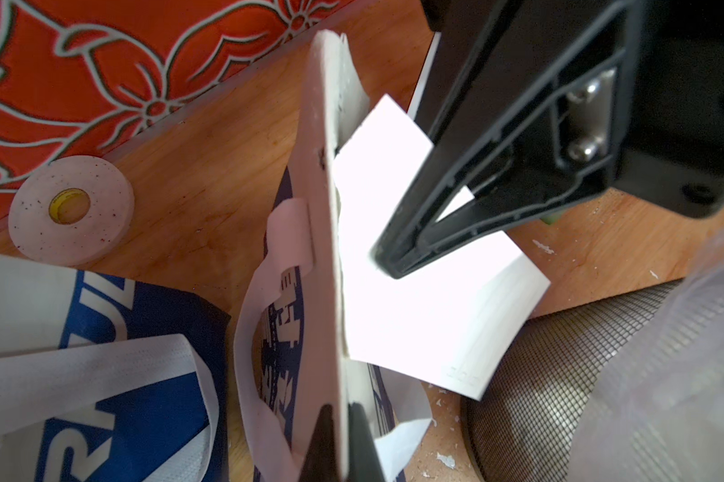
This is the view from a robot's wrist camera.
> How far is the fingertip position from the white-and-blue bag at x=64, y=376 (cm)? Reply in plain English.
The distance separating the white-and-blue bag at x=64, y=376 from the fingertips is 12.2 centimetres.
> How far is the fingertip position from the tape roll at x=62, y=231 (cm)? Reply in plain English.
The distance separating the tape roll at x=62, y=231 from the fingertips is 38.5 centimetres.
